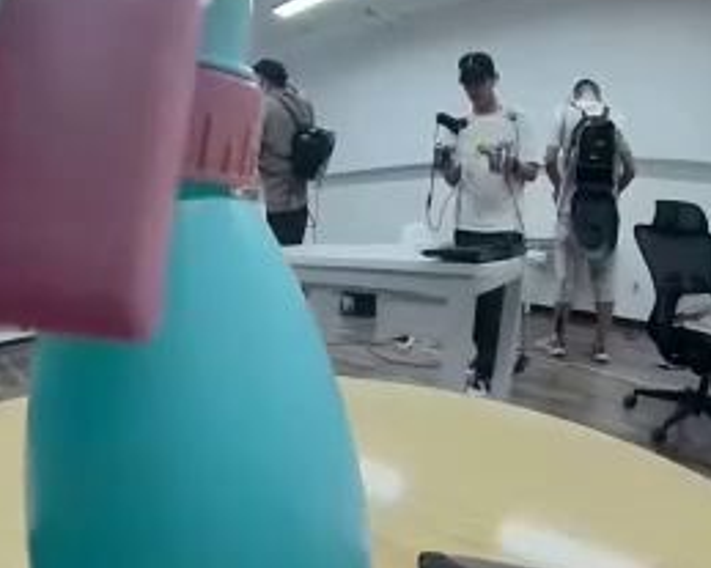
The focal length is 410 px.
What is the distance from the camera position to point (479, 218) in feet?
7.888

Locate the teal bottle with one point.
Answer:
(196, 558)

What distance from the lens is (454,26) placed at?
4743 millimetres

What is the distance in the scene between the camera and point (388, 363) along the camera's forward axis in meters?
2.894

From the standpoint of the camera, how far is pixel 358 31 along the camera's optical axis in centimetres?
533.8

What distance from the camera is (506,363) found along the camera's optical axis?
1489 mm

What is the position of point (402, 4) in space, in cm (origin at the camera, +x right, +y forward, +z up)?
(73.9, 479.1, 325.2)

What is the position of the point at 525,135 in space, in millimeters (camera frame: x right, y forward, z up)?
(915, 2288, 771)

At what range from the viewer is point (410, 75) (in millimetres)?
5137

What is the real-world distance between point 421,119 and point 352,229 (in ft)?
5.595

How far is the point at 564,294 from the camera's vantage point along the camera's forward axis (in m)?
3.350

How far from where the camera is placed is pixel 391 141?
5.440 metres
